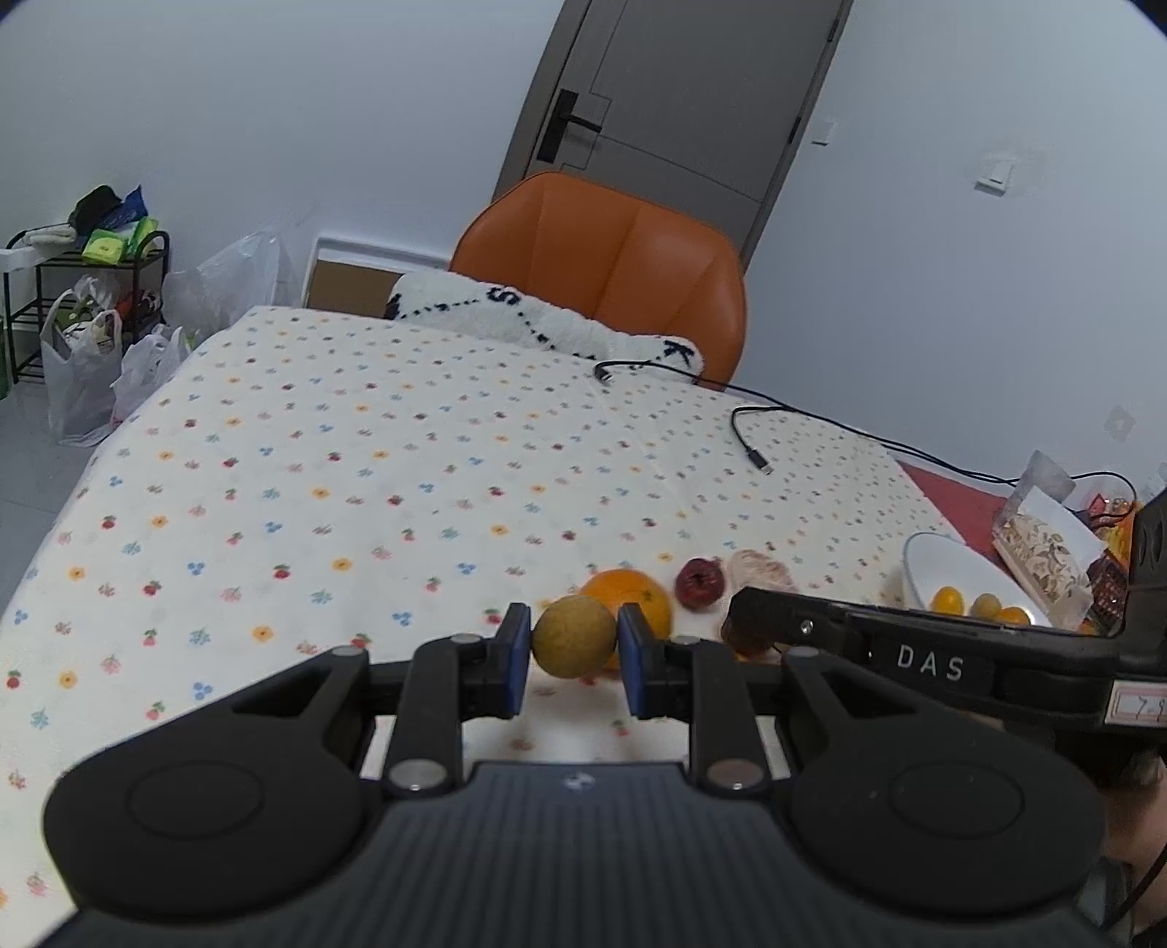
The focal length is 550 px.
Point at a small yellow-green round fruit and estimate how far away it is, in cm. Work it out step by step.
Pixel: (573, 639)
Endpoints: (574, 595), (574, 677)
Size in the image = 677 - 595 = 82 px
Actual size ~ 2.2 cm
Distance from the camera = focal length * actual size / size in the image = 550 * 2.2 / 82 = 14.8 cm
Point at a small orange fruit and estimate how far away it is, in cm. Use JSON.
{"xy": [946, 600], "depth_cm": 31.4}
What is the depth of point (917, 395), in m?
1.056
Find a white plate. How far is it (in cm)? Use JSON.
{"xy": [938, 561], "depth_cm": 34.8}
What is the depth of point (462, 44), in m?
1.128
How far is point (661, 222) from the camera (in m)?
0.838
